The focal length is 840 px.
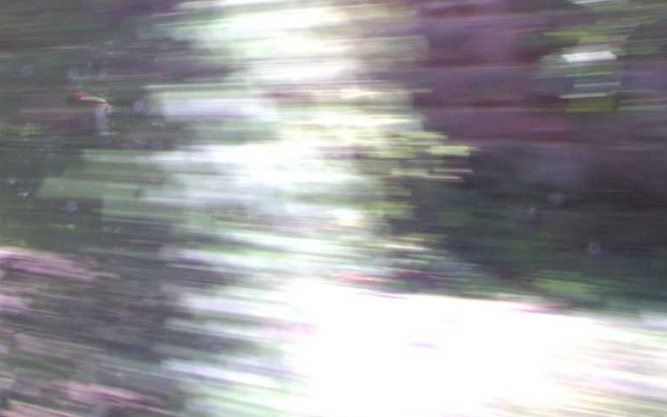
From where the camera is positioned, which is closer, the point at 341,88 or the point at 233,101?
the point at 233,101

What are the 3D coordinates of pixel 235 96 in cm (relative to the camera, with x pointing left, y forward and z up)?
(22, 186, 24)

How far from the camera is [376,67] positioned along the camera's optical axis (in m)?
2.36

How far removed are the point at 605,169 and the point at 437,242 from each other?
181cm

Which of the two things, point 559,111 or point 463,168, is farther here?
point 463,168

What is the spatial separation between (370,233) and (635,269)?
1933 mm

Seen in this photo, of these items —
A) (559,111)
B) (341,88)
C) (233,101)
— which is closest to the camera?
(233,101)

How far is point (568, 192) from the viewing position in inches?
303

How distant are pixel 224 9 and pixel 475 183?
6.35 m

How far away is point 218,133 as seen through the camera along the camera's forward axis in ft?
5.95

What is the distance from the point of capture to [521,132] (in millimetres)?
7824

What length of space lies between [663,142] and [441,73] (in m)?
1.96

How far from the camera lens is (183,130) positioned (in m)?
1.86

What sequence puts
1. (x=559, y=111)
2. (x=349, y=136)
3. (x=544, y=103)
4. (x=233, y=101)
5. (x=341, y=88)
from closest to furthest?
(x=233, y=101), (x=341, y=88), (x=349, y=136), (x=559, y=111), (x=544, y=103)

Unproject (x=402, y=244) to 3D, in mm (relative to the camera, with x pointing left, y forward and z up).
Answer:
(-504, 6504, -249)

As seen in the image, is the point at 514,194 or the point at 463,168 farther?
the point at 463,168

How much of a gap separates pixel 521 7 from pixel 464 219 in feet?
5.08

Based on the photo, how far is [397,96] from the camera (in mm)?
8225

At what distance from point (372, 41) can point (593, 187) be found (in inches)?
228

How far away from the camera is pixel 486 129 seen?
26.0 ft

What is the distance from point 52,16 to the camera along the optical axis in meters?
2.05

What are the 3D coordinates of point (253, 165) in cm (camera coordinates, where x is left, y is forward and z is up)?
(18, 191, 9)

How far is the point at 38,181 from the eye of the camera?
197cm
